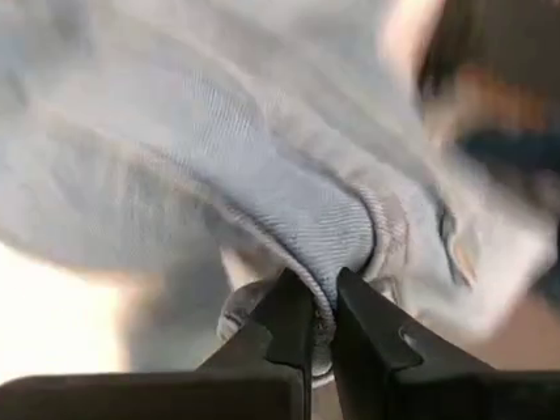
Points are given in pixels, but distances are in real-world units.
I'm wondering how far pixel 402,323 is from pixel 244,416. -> Roughly 4.4 centimeters.
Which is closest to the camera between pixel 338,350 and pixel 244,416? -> Pixel 244,416.
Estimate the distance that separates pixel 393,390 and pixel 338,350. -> Roughly 2.9 centimeters.
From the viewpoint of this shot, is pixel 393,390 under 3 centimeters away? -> No.
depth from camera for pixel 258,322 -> Roughly 7.3 centimeters.
